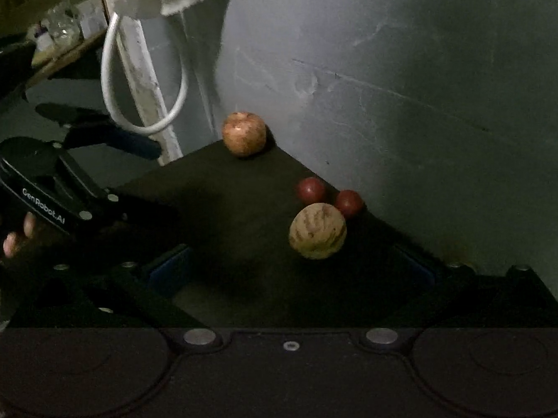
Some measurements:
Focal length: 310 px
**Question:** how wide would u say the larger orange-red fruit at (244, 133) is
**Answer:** 63 millimeters

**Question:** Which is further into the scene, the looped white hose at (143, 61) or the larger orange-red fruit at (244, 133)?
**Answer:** The looped white hose

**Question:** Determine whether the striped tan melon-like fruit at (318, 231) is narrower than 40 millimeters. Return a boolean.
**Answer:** False

